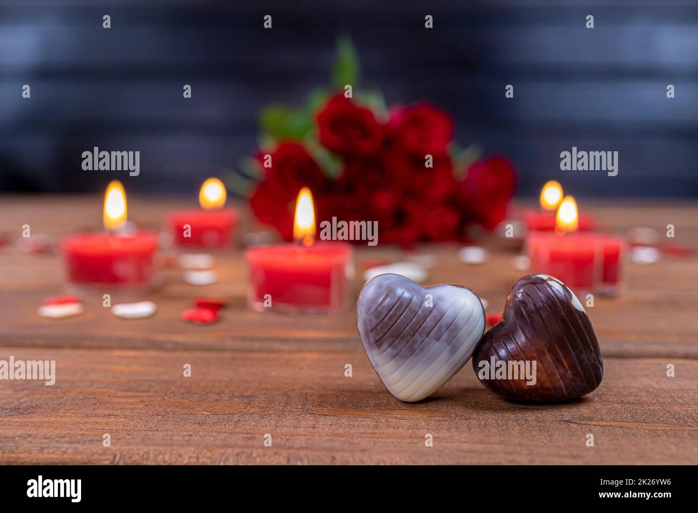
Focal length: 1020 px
<question>How far away does the dark chocolate heart candy at pixel <541, 345> sit from the point where this was shot?</question>
<answer>263 millimeters</answer>
<question>How far away does the red candle at pixel <299, 270> sit from the point where this was shot?</question>
<answer>344 millimeters</answer>
<question>How far away does the surface at <226, 413> sit from the point where this was shot?</question>
<answer>262 millimeters</answer>
<question>How far away does the white heart confetti at pixel <398, 269> sit from the point where this was shot?</question>
<answer>391 millimeters</answer>
<question>How far away does the surface at <283, 308> sit from the point where this was shot?</question>
<answer>346 millimeters</answer>
<question>How far away does the white chocolate heart candy at pixel <416, 333> sit from the point where this was shot?</question>
<answer>264 millimeters</answer>
